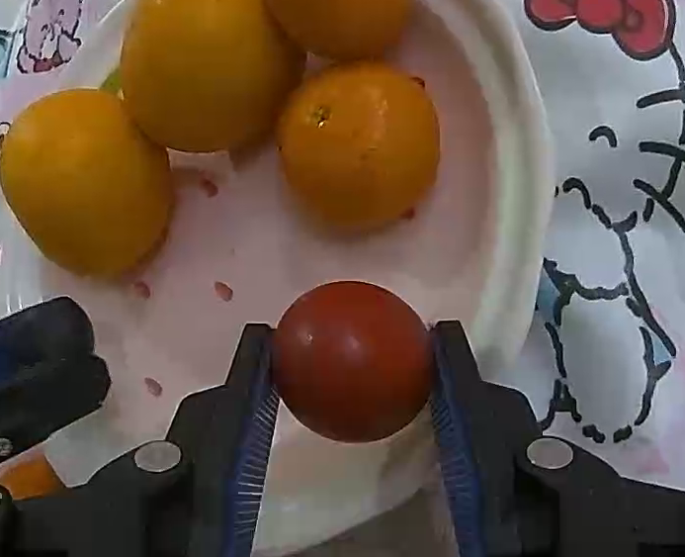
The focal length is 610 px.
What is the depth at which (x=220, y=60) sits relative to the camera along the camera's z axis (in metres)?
0.15

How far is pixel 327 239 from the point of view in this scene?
0.18 metres

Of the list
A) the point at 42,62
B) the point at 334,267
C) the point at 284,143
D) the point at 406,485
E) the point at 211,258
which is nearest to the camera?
the point at 406,485

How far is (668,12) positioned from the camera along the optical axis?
12.5 cm

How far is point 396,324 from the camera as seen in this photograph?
0.11m

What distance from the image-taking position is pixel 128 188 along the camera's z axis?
0.17m

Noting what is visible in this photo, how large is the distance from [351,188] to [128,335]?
107 mm

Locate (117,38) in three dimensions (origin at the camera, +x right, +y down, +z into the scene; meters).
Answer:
(-0.087, -0.089, 0.209)

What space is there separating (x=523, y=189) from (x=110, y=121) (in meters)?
0.12

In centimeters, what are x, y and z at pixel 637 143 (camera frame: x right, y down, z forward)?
(6.8, -2.9, 12.6)

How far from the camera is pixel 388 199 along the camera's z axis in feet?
0.49

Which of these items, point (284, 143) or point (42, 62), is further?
point (42, 62)

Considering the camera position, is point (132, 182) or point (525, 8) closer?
point (525, 8)

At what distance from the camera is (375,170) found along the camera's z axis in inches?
5.68

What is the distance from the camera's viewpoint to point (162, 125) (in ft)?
0.56

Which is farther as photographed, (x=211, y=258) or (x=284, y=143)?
(x=211, y=258)

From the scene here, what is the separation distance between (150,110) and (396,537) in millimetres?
137

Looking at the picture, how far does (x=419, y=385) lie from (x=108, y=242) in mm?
115

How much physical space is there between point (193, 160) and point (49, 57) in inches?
3.97

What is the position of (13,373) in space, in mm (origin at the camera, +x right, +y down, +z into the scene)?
(-86, 27, 142)

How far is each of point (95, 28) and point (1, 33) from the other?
0.07 meters

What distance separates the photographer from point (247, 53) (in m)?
0.15

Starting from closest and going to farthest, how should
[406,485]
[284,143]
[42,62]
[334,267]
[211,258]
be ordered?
[406,485]
[284,143]
[334,267]
[211,258]
[42,62]
